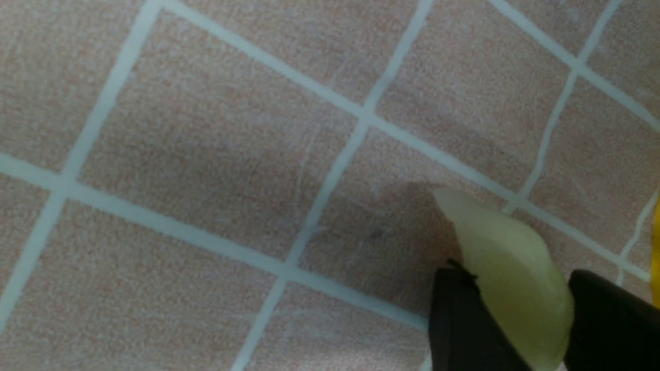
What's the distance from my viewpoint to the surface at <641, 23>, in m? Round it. 0.14
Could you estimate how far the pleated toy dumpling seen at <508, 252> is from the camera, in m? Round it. 0.12
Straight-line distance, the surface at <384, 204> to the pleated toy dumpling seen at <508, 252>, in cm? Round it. 3
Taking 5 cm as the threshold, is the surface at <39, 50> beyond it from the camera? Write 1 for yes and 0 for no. 1
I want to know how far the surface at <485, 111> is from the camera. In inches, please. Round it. 5
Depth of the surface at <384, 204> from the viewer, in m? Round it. 0.12
